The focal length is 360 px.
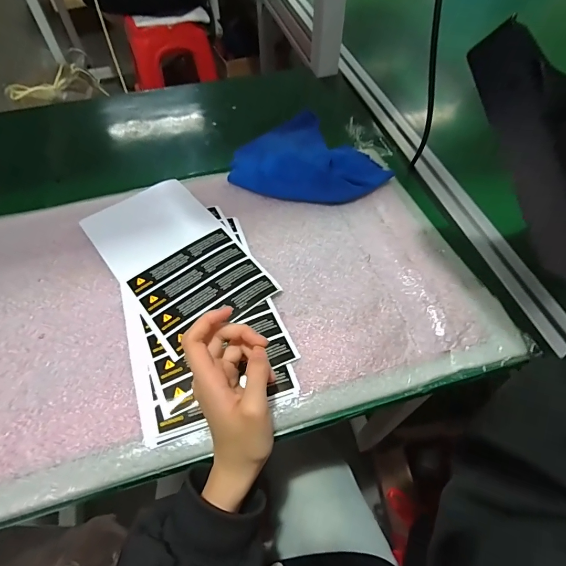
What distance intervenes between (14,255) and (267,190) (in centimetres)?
29.8

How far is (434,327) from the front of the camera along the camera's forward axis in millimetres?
364

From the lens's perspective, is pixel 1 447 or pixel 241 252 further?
pixel 241 252

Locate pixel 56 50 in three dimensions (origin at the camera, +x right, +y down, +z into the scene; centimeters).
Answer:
(-99.9, -102.7, 161.3)

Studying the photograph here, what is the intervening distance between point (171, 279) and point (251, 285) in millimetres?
85

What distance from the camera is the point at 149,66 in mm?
1471

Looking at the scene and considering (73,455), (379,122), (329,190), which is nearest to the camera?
(73,455)

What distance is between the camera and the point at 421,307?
0.374m

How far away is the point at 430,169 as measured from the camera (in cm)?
50.5

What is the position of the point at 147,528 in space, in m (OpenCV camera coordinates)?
(-0.103, 0.187, 0.277)

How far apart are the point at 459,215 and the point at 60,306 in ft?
1.570

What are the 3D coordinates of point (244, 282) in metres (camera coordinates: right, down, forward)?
(-0.041, 0.000, 0.383)

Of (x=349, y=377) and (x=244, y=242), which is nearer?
(x=349, y=377)

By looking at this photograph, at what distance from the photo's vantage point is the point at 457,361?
1.163 ft

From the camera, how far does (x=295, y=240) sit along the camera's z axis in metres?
0.428

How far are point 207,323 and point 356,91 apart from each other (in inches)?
20.82

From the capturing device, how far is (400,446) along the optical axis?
823 mm

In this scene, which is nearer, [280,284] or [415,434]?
[280,284]

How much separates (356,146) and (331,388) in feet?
1.224

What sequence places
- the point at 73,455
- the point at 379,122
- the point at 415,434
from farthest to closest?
the point at 415,434
the point at 379,122
the point at 73,455

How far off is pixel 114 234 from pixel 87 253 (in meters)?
0.036

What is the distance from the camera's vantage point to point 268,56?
45.60 inches

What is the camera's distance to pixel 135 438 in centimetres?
30.7
